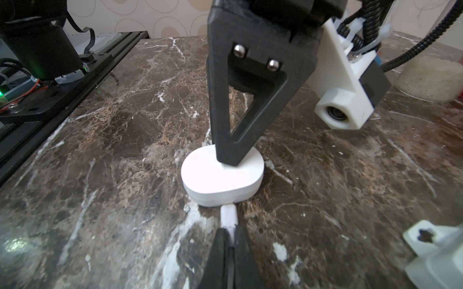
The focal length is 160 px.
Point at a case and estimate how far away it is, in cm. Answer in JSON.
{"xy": [221, 175], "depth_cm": 11.0}
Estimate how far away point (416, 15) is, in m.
0.44
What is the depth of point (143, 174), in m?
0.14
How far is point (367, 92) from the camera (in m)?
0.13
